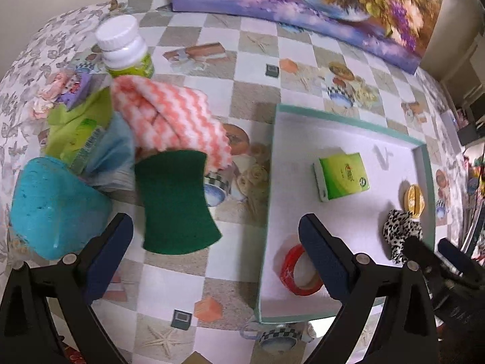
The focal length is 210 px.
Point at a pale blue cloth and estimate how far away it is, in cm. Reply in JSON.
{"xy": [117, 151], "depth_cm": 18.6}
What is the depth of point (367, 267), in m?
0.058
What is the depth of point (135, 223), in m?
0.208
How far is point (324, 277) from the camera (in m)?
0.075
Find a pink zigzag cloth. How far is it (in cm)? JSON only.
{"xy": [171, 115], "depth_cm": 19.5}
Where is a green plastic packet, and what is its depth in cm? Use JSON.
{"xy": [80, 134], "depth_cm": 20.7}
